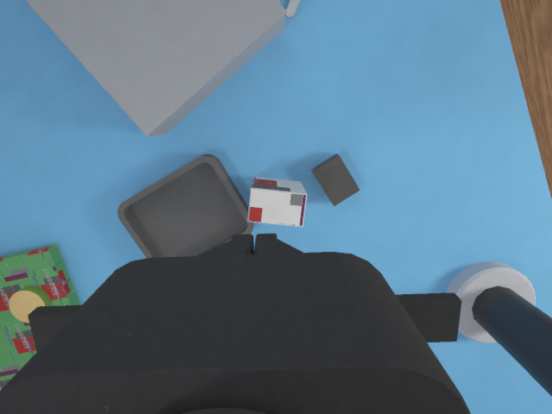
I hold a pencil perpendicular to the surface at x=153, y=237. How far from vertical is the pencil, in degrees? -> About 1°.
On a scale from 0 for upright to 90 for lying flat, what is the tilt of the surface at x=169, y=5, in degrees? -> About 90°.
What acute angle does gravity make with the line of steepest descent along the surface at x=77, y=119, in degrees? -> About 90°.
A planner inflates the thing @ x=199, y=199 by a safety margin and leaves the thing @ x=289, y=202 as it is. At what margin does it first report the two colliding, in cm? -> About 0.4 cm.
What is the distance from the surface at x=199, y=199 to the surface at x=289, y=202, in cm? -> About 10.7 cm.
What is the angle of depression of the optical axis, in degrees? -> About 76°.
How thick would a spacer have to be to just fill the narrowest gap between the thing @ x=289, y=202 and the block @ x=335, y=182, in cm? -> About 1.5 cm.
